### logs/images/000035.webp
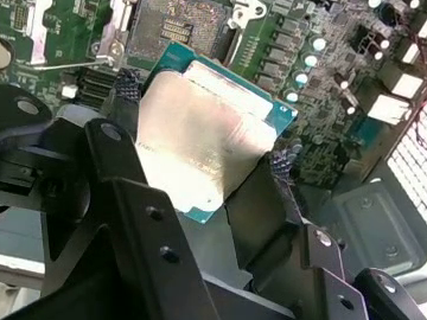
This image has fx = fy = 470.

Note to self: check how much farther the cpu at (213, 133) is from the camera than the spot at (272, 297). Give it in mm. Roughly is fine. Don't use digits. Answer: thirty-one millimetres
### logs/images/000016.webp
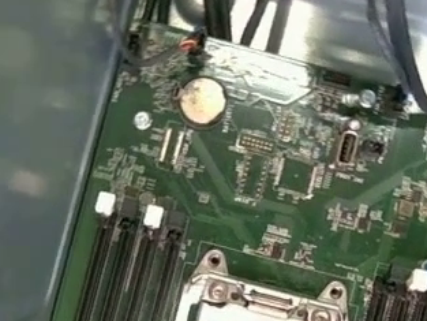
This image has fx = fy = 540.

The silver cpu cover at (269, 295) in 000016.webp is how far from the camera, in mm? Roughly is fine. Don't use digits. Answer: two hundred twenty-eight millimetres
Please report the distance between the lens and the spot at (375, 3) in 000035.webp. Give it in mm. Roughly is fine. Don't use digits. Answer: three hundred seven millimetres
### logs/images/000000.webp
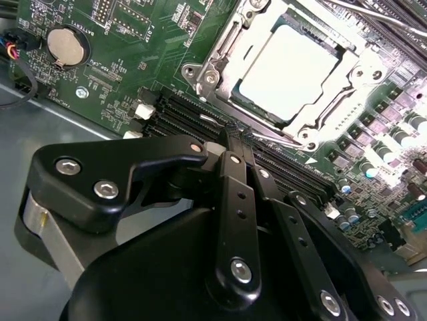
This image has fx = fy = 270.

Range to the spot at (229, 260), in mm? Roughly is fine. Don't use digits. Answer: sixty-four millimetres
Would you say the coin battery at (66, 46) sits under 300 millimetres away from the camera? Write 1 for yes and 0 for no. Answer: 1
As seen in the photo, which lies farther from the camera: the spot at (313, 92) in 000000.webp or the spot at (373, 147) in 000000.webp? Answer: the spot at (373, 147) in 000000.webp
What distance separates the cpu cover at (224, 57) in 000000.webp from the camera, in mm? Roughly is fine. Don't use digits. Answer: one hundred forty-six millimetres
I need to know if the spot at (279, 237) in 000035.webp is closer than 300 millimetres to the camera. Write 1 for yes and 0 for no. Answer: 1
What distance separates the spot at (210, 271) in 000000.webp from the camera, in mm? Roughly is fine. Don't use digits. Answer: sixty-three millimetres
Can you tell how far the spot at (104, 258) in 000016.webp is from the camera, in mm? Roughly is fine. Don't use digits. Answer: two hundred thirty-two millimetres
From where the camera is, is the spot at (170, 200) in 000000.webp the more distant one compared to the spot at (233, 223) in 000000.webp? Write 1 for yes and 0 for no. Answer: 1
